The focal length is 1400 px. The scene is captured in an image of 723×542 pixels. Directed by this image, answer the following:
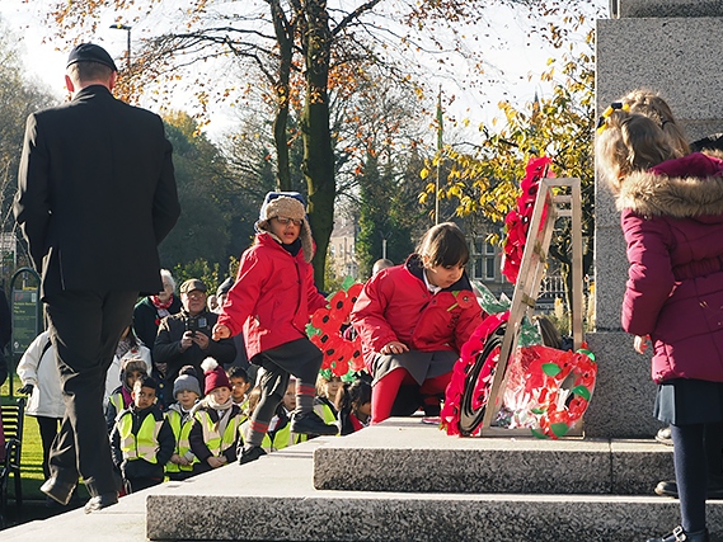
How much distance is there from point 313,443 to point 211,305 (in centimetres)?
764

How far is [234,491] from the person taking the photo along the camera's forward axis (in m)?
6.04

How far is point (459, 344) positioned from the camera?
8583mm

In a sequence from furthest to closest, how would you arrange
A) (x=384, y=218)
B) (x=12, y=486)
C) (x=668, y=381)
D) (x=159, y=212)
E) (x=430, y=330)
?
1. (x=384, y=218)
2. (x=12, y=486)
3. (x=430, y=330)
4. (x=159, y=212)
5. (x=668, y=381)

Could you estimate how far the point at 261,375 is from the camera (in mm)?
9479

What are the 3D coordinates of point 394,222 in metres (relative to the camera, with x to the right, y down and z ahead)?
(1.39, -2.03, 58.89)

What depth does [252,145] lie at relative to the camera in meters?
53.1

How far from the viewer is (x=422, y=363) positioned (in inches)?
332

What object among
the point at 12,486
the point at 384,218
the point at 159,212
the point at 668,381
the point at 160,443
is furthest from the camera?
the point at 384,218

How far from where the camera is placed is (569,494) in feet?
19.9

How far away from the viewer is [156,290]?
21.5 feet

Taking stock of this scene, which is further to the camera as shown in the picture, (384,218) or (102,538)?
(384,218)

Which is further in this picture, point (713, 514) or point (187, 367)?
point (187, 367)

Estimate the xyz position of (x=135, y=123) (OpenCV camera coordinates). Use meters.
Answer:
(-1.05, -0.68, 6.50)

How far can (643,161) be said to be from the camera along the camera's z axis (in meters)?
5.85

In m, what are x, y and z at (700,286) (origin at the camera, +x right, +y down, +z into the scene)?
(1.33, 0.06, 5.52)

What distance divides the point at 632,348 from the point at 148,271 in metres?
2.33

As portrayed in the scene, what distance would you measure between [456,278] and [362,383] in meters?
3.05

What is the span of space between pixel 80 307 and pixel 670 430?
2.67 m

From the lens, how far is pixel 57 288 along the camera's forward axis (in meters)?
6.33

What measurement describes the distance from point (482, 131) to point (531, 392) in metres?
15.5

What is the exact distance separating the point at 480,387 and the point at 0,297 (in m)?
9.12

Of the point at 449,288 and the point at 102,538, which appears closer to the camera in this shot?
the point at 102,538
